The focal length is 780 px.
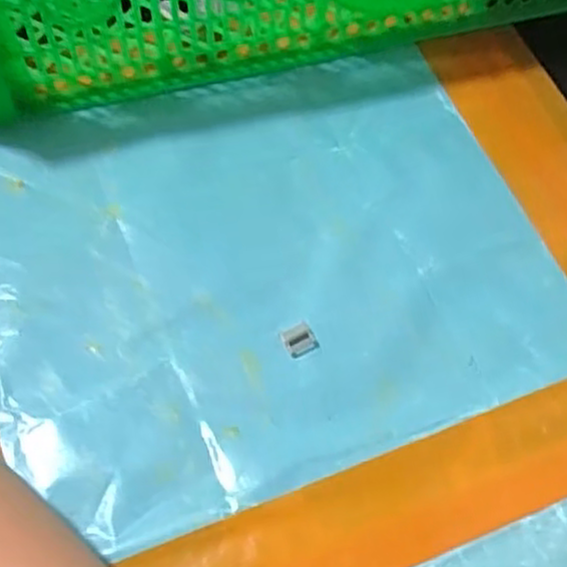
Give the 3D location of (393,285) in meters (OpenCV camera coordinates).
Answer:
(0.047, 0.001, 0.331)

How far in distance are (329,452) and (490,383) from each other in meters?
0.07

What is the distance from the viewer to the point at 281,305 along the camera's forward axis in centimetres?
32.5

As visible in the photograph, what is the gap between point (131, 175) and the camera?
0.36 meters

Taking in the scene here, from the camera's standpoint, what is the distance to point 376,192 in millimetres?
356

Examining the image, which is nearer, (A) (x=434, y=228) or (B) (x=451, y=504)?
(B) (x=451, y=504)

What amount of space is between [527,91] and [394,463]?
22.2cm

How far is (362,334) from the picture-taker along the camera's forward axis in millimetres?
317

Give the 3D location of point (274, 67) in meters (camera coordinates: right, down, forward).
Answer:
(-0.004, -0.109, 0.402)

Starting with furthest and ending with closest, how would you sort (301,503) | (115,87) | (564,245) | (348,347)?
(115,87) → (564,245) → (348,347) → (301,503)

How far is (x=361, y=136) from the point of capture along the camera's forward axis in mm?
378

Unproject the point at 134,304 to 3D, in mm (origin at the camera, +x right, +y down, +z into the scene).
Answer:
(-62, 9, 325)

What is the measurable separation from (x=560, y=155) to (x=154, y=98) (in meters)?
0.20

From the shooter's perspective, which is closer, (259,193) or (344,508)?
(344,508)

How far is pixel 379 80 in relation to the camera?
401 mm

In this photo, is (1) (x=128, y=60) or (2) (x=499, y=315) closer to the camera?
(2) (x=499, y=315)

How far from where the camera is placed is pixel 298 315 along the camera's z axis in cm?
32.2

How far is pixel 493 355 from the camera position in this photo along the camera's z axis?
317 mm

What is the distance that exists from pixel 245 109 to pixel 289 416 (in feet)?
0.54

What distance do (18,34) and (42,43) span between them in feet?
0.04

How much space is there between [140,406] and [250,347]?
0.05 m

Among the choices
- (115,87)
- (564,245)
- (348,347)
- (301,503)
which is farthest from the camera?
(115,87)

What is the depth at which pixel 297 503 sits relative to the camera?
0.28 metres
